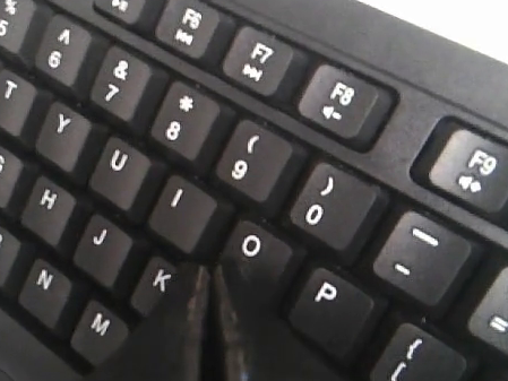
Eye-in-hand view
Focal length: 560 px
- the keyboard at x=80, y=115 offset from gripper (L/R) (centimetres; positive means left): 3
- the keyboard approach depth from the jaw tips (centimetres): 4
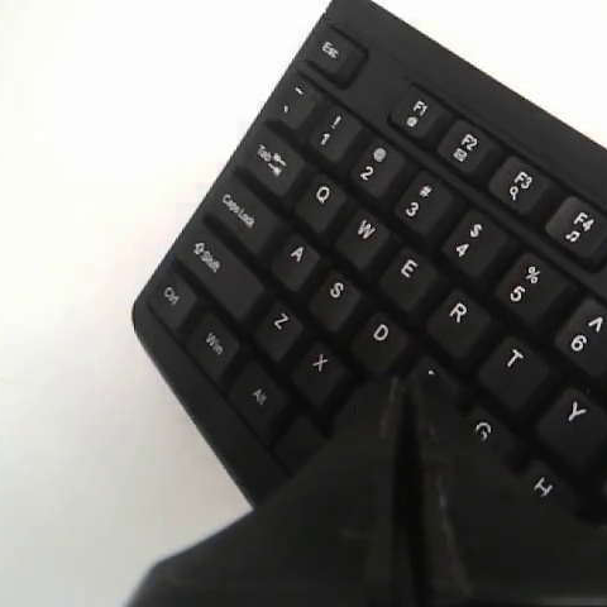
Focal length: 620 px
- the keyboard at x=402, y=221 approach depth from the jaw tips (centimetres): 7
